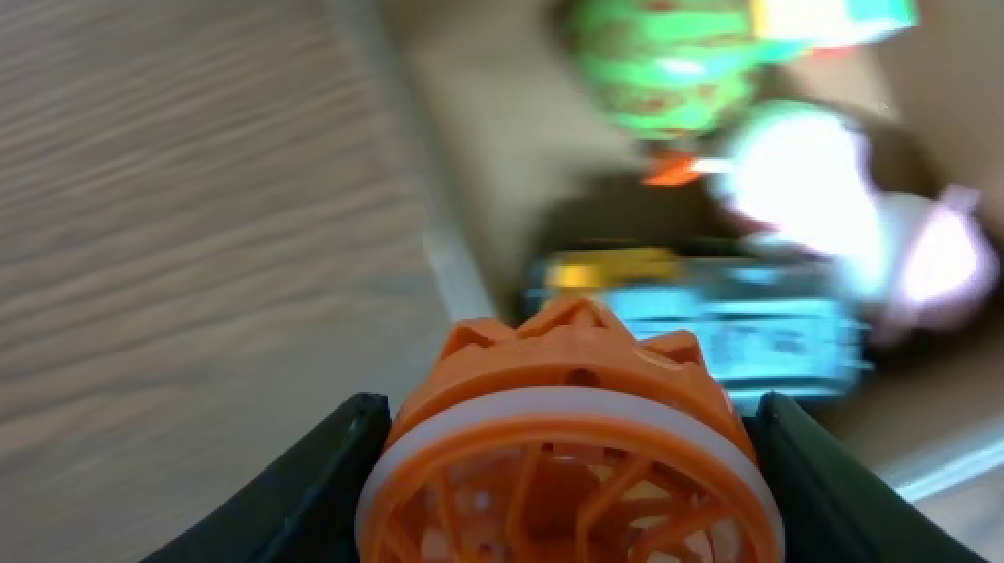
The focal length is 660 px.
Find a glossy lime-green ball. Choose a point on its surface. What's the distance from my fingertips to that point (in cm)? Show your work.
Where the fingertips would meet: at (553, 432), depth ≈ 9.5 cm
Glossy lime-green ball: at (667, 47), depth ≈ 21.9 cm
Forward = object depth - fingertip depth = 21.9 - 9.5 = 12.4 cm
Right of the fingertips ≈ 3.6 cm
Down from the fingertips ≈ -8.4 cm
Distance = sqrt(forward^2 + right^2 + down^2) = sqrt(12.4^2 + 3.6^2 + (-8.4)^2) = 15.4 cm
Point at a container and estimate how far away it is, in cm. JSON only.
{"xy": [988, 98], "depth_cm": 21.5}
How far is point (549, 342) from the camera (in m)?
0.083
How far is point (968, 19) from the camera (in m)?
0.209
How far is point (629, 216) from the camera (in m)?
0.279
